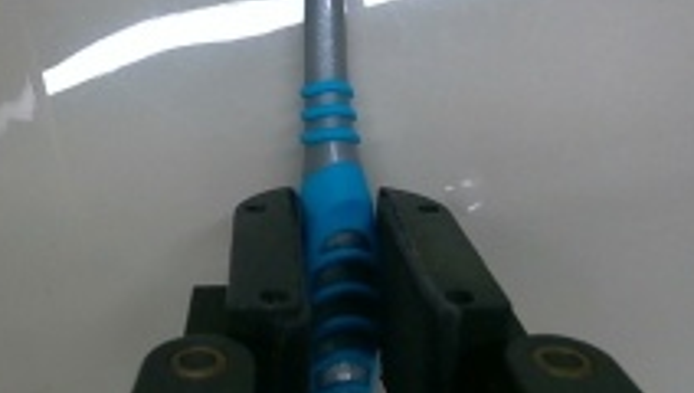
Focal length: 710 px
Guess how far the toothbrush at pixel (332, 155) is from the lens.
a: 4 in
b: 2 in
a

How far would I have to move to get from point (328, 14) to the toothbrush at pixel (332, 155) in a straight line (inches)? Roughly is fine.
1 in

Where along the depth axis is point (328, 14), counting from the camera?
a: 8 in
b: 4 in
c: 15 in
b

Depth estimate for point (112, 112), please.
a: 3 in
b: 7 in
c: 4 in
c

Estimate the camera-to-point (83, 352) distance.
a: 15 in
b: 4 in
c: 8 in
b

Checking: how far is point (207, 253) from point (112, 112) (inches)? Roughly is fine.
1 in

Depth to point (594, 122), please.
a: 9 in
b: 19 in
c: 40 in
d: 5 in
d

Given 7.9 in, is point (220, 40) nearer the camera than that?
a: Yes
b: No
a

